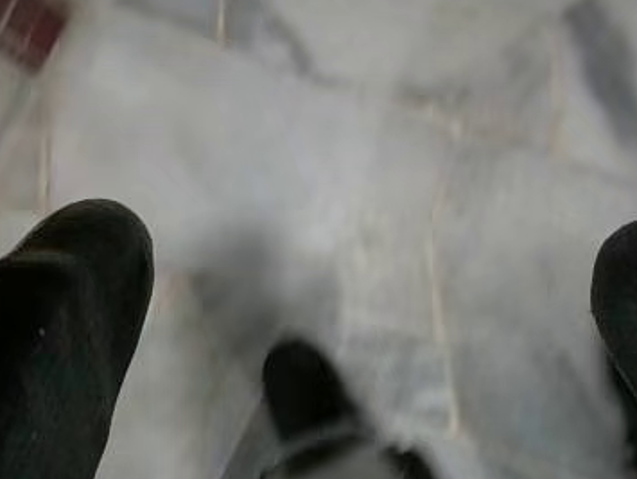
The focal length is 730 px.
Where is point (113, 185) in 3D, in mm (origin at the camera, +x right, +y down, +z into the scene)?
(-189, -50, 674)

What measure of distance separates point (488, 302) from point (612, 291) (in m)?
0.588

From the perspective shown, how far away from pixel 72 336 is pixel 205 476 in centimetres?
63.3

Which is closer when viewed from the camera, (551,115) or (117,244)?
(117,244)

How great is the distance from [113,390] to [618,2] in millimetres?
708

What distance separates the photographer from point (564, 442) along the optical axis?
2.188 ft

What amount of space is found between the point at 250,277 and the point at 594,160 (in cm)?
33.7

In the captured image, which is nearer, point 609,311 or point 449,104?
point 609,311

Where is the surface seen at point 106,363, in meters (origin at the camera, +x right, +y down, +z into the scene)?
(-0.024, 0.014, 0.086)

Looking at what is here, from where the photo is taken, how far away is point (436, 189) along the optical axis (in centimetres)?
67.3

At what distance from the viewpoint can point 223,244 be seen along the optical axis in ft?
2.205

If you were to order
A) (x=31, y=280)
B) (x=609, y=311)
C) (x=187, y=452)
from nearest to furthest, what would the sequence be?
1. (x=31, y=280)
2. (x=609, y=311)
3. (x=187, y=452)

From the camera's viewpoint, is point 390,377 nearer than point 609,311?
No

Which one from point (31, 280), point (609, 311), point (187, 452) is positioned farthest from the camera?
point (187, 452)

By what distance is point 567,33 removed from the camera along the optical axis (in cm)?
67.5

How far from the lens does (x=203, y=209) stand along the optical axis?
0.673 m

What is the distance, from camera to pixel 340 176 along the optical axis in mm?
673

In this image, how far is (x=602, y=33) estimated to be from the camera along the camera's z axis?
676mm

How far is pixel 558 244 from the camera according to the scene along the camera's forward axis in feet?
2.203

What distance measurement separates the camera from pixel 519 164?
2.208ft

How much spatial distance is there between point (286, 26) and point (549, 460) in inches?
18.29

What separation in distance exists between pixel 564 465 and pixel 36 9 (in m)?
0.616

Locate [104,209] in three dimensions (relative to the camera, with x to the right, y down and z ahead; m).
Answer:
(-0.028, -0.004, 0.096)
